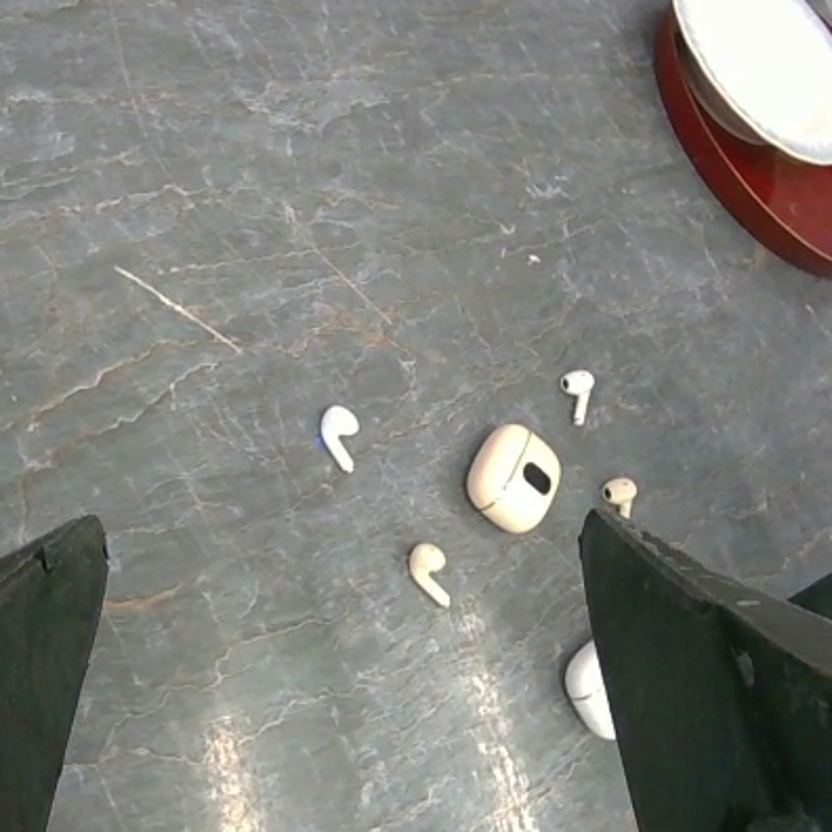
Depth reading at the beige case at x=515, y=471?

41.2 cm

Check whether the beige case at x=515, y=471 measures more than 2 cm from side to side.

yes

